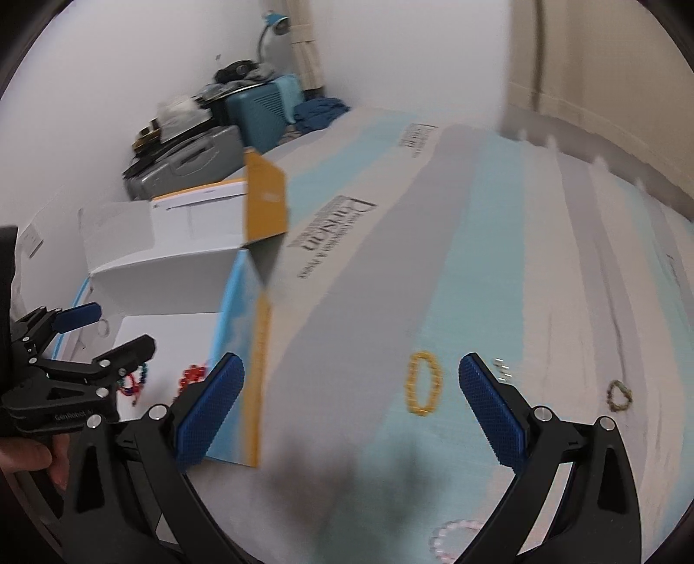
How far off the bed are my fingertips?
Approximately 17.9cm

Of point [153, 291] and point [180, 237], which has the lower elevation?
Point [180, 237]

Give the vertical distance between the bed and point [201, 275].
Approximately 8.4cm

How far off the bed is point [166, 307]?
Approximately 2.3cm

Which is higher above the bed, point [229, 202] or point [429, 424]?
Point [229, 202]

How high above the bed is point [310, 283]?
Approximately 0.0cm

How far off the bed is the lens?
Approximately 29.9cm

